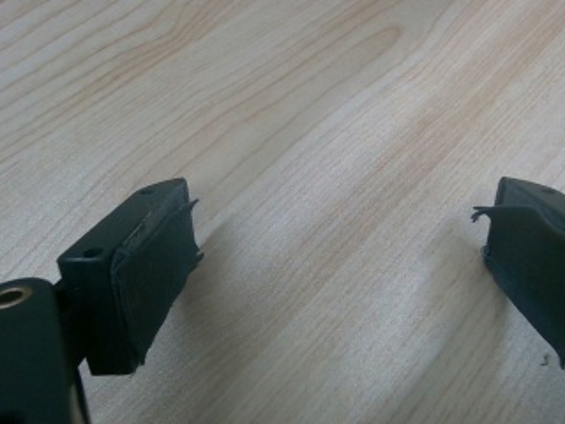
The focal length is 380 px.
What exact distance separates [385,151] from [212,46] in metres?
0.08

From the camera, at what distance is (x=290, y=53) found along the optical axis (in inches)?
5.62

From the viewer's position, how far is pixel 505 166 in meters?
0.12

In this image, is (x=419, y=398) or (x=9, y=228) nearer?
(x=419, y=398)

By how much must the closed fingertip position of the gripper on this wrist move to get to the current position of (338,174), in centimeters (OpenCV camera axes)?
(-0.1, -1.4, 1.1)

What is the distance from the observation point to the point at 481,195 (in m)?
0.12

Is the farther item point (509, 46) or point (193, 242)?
point (509, 46)

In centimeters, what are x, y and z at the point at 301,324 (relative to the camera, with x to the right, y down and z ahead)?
(0.5, 3.0, 10.3)

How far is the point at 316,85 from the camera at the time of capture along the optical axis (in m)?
0.14

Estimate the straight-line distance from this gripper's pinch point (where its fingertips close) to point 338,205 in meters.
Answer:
0.008

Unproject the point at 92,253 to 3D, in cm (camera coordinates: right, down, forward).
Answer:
(-3.3, 0.7, 7.0)

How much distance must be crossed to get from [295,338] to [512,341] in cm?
5.8

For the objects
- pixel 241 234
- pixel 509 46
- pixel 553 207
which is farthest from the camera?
pixel 509 46

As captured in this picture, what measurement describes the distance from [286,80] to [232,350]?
92mm

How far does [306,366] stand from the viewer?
99mm

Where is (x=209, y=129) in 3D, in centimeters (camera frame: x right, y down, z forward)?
(-2.4, -2.8, 13.1)

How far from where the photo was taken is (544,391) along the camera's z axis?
9.2 cm

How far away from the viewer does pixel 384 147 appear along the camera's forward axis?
0.407 ft

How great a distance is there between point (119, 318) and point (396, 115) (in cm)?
10.4

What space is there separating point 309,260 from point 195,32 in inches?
3.96

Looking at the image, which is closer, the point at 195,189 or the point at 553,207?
the point at 553,207

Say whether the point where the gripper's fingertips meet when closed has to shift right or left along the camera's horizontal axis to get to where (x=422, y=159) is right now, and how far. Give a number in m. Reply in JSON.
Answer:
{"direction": "right", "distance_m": 0.026}

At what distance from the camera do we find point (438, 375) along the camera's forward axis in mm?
96

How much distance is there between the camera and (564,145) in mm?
120

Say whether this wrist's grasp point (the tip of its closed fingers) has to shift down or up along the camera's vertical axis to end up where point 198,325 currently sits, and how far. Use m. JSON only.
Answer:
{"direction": "down", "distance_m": 0.029}

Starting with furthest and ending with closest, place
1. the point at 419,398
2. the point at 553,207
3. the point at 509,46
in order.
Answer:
the point at 509,46, the point at 419,398, the point at 553,207

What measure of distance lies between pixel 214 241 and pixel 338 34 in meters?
0.09
